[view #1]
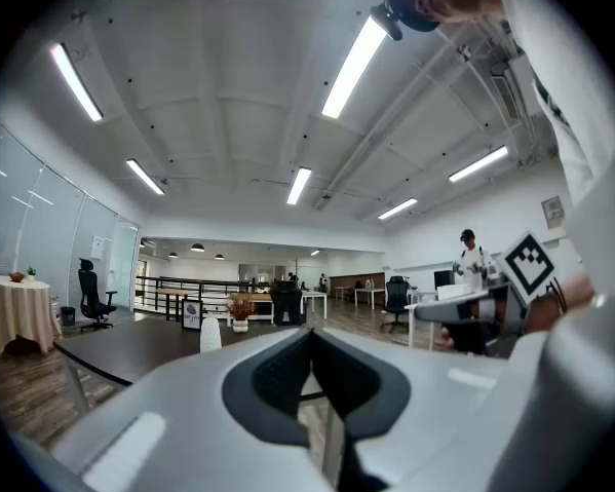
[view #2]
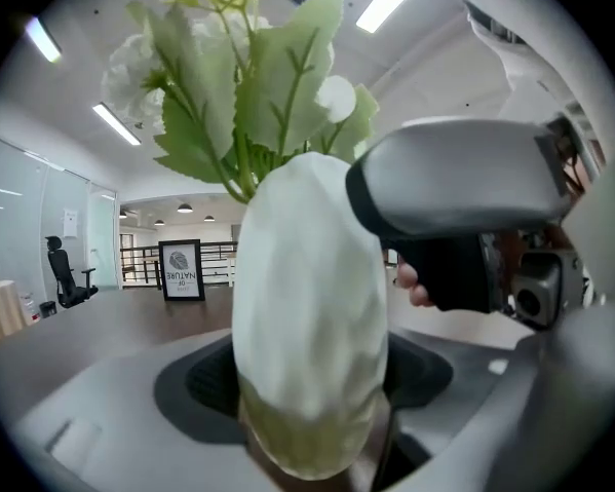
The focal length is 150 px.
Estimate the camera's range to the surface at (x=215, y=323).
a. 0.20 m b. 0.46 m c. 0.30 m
c. 0.30 m
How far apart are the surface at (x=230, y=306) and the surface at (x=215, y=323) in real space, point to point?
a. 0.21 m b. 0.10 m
b. 0.10 m
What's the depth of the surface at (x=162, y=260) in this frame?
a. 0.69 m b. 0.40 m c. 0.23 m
b. 0.40 m
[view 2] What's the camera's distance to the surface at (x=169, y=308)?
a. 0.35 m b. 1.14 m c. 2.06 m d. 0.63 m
a. 0.35 m
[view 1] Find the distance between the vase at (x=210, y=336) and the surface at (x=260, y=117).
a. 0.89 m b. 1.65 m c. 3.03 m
c. 3.03 m
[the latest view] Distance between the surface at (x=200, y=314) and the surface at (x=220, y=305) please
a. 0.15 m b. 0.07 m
b. 0.07 m
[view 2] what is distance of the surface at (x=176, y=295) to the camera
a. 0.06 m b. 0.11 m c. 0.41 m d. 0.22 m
c. 0.41 m
